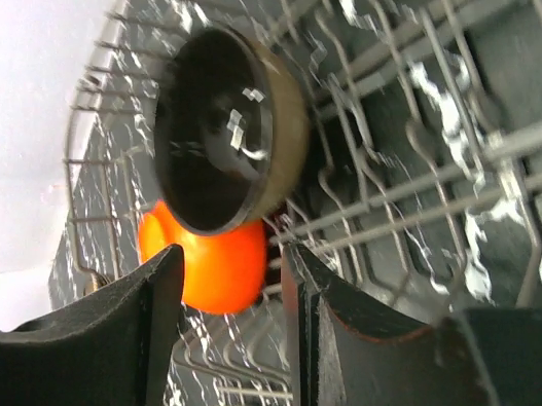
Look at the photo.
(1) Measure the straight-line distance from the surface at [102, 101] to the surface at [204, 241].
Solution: Approx. 42.3 cm.
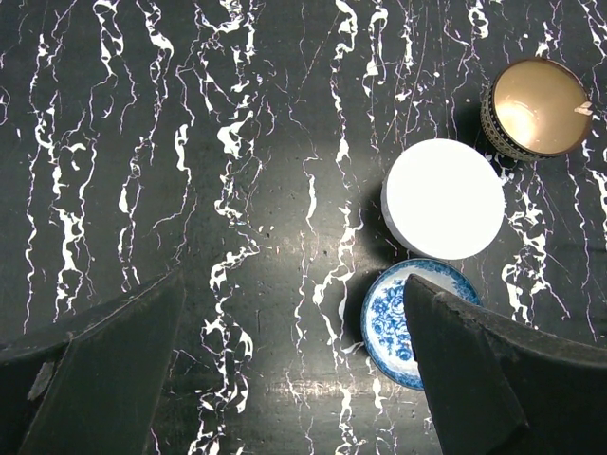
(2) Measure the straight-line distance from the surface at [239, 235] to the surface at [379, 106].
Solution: Approx. 21.9 cm.
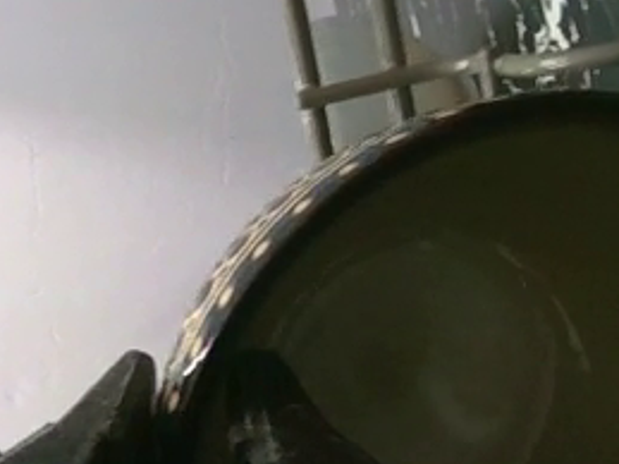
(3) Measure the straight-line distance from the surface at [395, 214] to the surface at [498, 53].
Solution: Approx. 21.0 cm.
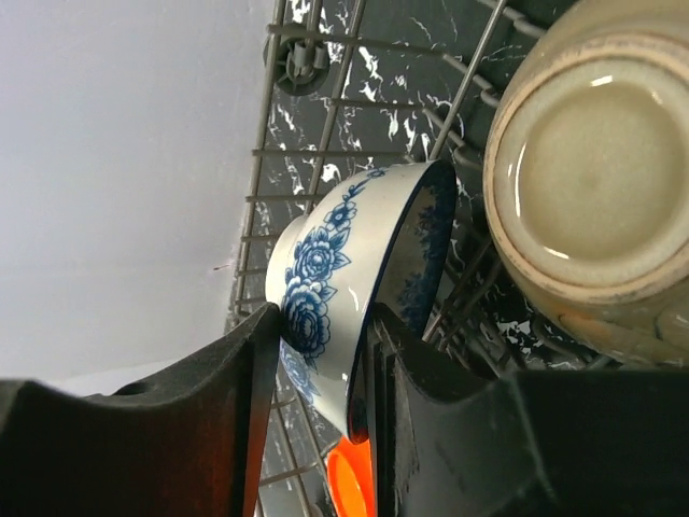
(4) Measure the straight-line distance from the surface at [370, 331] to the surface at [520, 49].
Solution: Approx. 13.8 cm.
